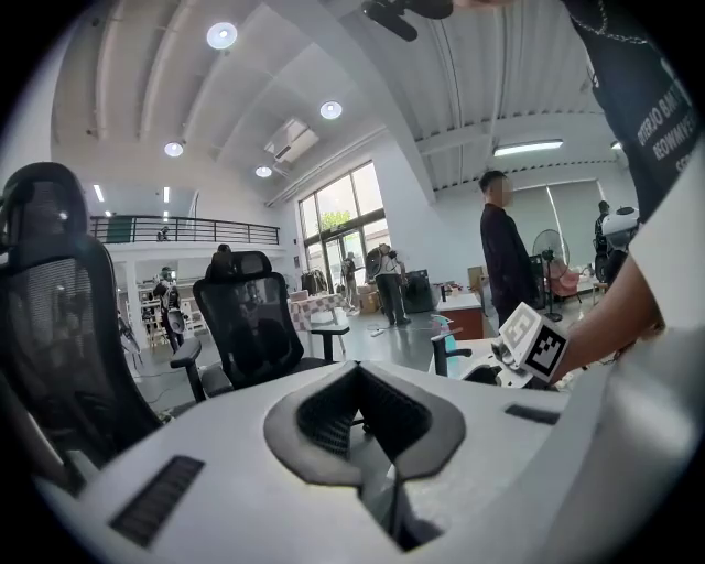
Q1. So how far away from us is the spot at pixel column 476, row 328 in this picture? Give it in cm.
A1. 132.3 cm, roughly.

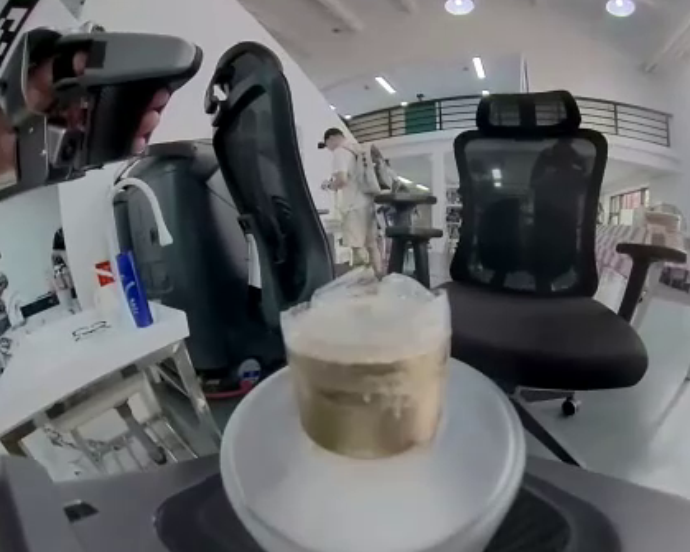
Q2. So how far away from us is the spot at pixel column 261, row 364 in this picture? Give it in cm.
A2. 110.1 cm, roughly.

